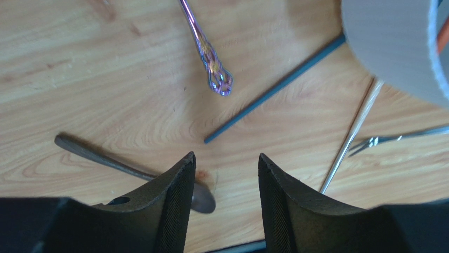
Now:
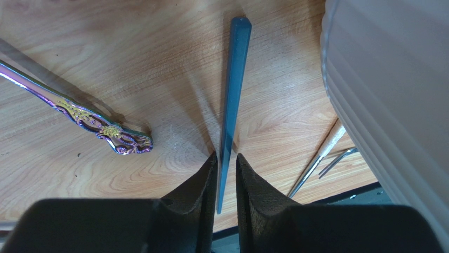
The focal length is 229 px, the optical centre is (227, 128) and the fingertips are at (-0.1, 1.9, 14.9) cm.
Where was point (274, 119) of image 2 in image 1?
[312, 85]
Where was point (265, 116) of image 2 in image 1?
[305, 80]
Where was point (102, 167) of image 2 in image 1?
[192, 106]
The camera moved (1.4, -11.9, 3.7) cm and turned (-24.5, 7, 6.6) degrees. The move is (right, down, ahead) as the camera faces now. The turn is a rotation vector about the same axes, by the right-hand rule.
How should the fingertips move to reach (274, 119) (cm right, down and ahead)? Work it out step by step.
Match in image 1: (312, 85)
Lens distortion: small
Without the rotation = (312, 85) rotated by (24.5, -7, -6.6) degrees = (282, -39)
Parallax in y = -39 - 119 = -158 px
Pixels from centre = -39 - 128 = -167 px
Depth = (focal length · move down - pixels from centre · move ahead) / parallax = (229 · (-11.9) - (-167) · 3.7) / (-158) = (-2725.1 - (-617.9)) / (-158) = -2107.2 / (-158) = 13.3 cm
Right of the camera = (x - centre x) · depth / focal length = (274 - 227) · 13.3 / 229 = 2.7 cm
Down from the camera = (y - centre y) · depth / focal length = (119 - 128) · 13.3 / 229 = -0.5 cm
From the fingertips = (right, down, depth) - fingertips = (2.7, -0.5, 13.3) - (-0.1, 1.9, 14.9) = (2.8, -2.4, -1.6) cm
Between the fingers? no
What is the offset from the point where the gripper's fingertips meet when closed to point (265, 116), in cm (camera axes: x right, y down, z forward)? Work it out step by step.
Match in image 1: (305, 80)
Lens distortion: small
Without the rotation = (305, 80) rotated by (24.5, -7, -6.6) degrees = (275, -46)
Parallax in y = -46 - 116 = -162 px
Pixels from centre = -46 - 128 = -174 px
Depth = (focal length · move down - pixels from centre · move ahead) / parallax = (229 · (-11.9) - (-174) · 3.7) / (-162) = (-2725.1 - (-643.8)) / (-162) = -2081.3 / (-162) = 12.8 cm
Right of the camera = (x - centre x) · depth / focal length = (265 - 227) · 12.8 / 229 = 2.1 cm
Down from the camera = (y - centre y) · depth / focal length = (116 - 128) · 12.8 / 229 = -0.7 cm
From the fingertips = (right, down, depth) - fingertips = (2.1, -0.7, 12.8) - (-0.1, 1.9, 14.9) = (2.2, -2.6, -2.1) cm
Between the fingers? no
